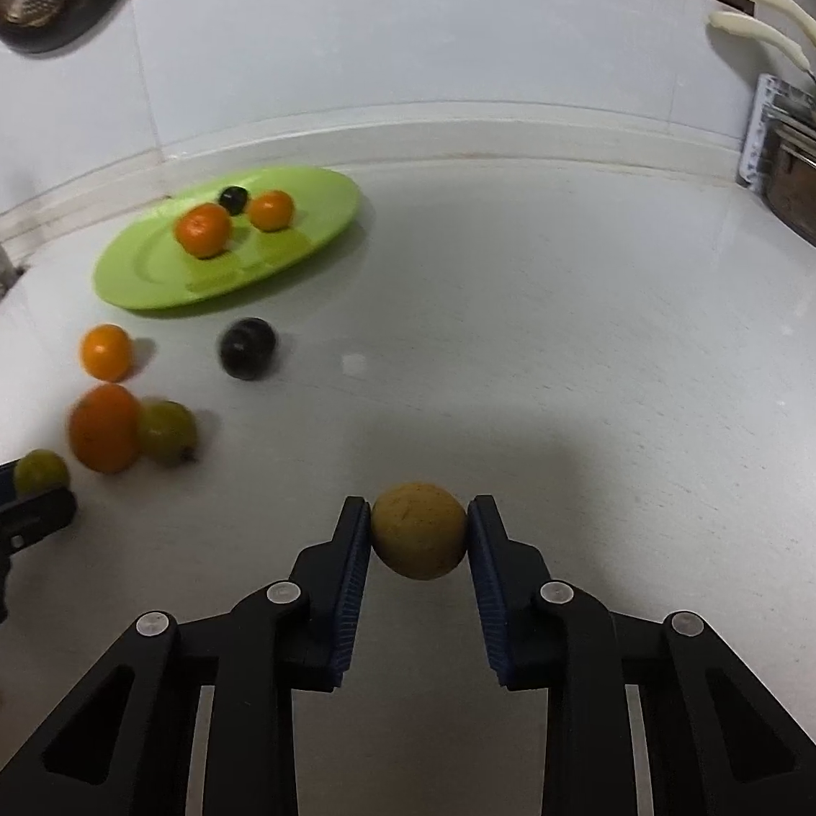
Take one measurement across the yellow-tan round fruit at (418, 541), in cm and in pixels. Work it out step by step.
Actual span ≈ 2.4 cm
Edge pixels: (418, 482), (418, 579)
Span in pixels = 579 - 482 = 97 px
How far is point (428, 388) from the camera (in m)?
0.200
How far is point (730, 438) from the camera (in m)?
0.171
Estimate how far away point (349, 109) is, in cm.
37.9
